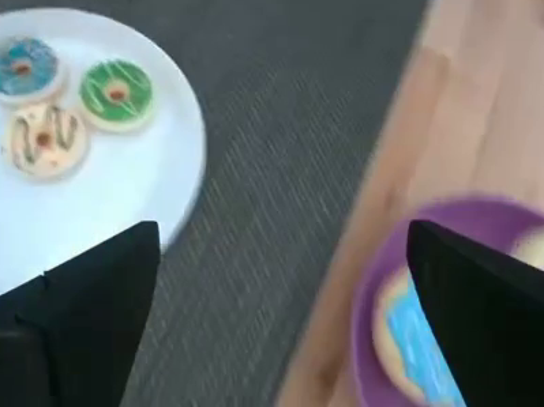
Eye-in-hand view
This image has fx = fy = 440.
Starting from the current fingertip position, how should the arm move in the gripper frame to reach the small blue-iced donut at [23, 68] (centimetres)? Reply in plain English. Along the gripper's own axes, the small blue-iced donut at [23, 68] is offset from the fingertips by 15.4 cm left, 1.9 cm up and 18.8 cm forward.
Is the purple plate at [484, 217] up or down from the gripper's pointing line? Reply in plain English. To aim directly at the purple plate at [484, 217], the end effector must shift, in its own frame, down.
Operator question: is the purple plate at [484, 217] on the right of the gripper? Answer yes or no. yes
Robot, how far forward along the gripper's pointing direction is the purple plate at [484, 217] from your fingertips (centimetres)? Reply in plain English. In the gripper's forward direction, the gap from the tips to the purple plate at [484, 217] measures 16.8 cm.
